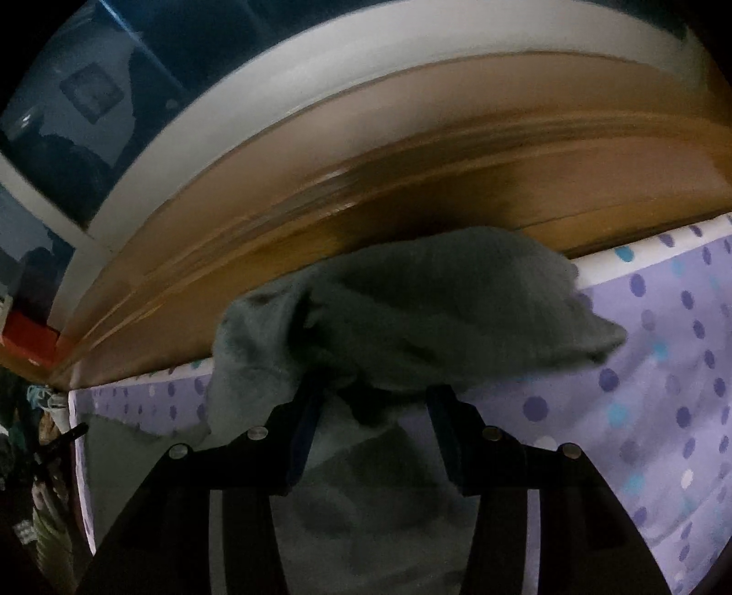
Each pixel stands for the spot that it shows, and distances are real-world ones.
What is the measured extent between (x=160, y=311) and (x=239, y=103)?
0.528 feet

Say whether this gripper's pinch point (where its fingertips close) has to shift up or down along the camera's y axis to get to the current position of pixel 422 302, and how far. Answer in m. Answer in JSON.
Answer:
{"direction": "up", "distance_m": 0.039}

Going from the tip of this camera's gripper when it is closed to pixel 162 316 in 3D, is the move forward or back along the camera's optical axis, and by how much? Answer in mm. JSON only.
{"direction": "forward", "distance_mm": 42}

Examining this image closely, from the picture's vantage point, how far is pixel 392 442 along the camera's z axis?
132 millimetres

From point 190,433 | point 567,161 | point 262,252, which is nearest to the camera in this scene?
point 567,161

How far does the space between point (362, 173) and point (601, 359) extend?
15.1 cm

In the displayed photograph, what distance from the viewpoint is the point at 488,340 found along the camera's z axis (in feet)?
0.374

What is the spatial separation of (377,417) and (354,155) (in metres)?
0.126

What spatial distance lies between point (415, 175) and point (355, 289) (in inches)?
2.22

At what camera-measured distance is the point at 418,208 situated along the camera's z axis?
0.394ft

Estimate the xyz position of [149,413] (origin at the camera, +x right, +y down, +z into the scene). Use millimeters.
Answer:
(-244, 115, 221)

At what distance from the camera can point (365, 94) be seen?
146 millimetres

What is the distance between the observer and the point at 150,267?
0.547 feet

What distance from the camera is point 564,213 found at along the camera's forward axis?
0.118 m

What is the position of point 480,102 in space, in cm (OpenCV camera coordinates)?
(5.6, -10.5, 10.7)

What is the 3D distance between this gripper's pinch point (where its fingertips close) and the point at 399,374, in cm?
1.5

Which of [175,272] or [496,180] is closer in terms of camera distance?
[496,180]

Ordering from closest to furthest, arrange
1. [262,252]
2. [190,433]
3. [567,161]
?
[567,161]
[262,252]
[190,433]

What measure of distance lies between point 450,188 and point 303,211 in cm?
6.7

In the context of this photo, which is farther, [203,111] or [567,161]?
[203,111]

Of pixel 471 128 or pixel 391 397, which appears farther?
pixel 391 397

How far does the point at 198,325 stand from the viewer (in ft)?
0.600

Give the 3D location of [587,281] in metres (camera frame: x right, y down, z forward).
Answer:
(0.125, -0.016, 0.127)

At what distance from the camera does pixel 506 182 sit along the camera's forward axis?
0.350 ft

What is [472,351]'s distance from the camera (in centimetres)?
11.5

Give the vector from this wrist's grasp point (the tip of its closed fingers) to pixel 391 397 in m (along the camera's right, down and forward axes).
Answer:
(0.009, 0.007, 0.001)

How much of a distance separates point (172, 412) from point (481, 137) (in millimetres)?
315
